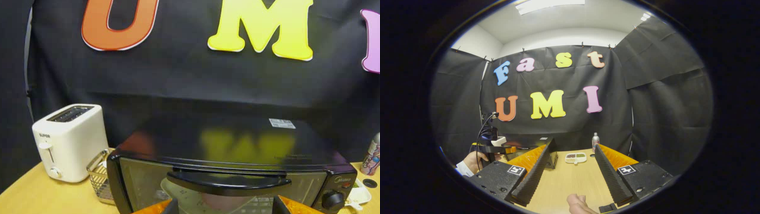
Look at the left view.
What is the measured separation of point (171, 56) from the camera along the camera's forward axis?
58.9cm

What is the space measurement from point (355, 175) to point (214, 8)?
59.3 centimetres

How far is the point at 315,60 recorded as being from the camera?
0.53 meters

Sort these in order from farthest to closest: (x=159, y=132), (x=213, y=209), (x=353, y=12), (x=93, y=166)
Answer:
(x=353, y=12) → (x=93, y=166) → (x=159, y=132) → (x=213, y=209)

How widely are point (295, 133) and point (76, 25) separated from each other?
0.76 m

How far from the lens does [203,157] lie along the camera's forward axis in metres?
0.23

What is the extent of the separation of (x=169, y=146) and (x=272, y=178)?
5.32 inches

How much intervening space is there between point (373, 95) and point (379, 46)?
0.22 metres

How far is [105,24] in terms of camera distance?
0.58 metres

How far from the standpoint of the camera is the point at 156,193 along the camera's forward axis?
0.759 feet

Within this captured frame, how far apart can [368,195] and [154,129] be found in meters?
0.52

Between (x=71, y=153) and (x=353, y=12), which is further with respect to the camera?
(x=353, y=12)

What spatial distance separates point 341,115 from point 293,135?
45.0cm

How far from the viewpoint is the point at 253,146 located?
254 mm

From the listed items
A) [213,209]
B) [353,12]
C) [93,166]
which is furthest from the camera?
[353,12]

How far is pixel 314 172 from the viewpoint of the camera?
0.18 metres

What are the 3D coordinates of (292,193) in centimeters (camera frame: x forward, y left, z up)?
(19.7, -11.9, -11.9)

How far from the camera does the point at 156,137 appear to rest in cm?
28.2

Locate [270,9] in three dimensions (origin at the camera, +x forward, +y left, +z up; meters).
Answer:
(0.525, -0.234, 0.354)

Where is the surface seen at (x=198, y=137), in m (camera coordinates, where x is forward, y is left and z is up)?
(0.287, -0.012, -0.050)

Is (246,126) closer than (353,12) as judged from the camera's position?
Yes

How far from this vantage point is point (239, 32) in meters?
0.55

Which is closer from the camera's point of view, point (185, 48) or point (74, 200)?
point (74, 200)
